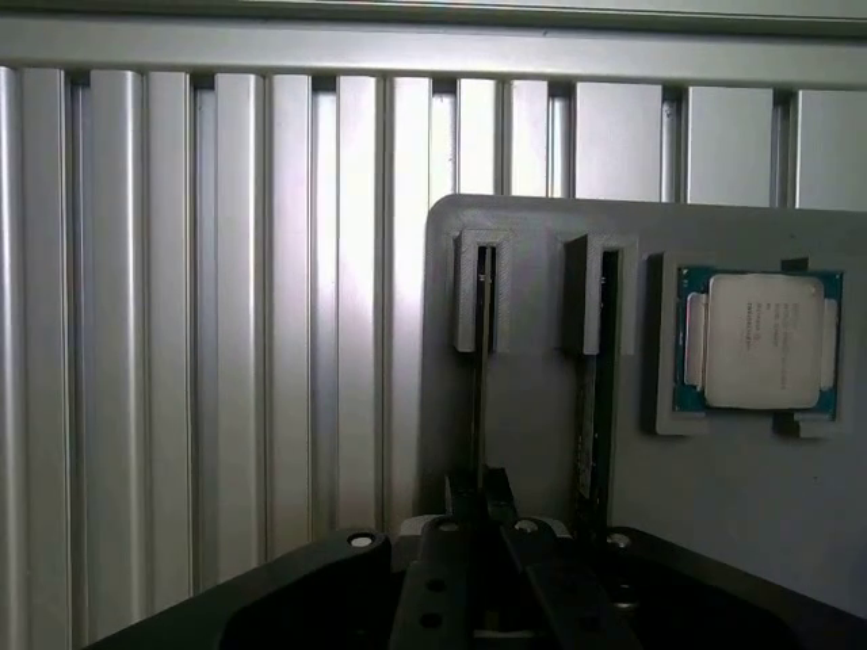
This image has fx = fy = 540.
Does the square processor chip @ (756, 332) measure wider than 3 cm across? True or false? True.
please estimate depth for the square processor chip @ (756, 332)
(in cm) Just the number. 16.4
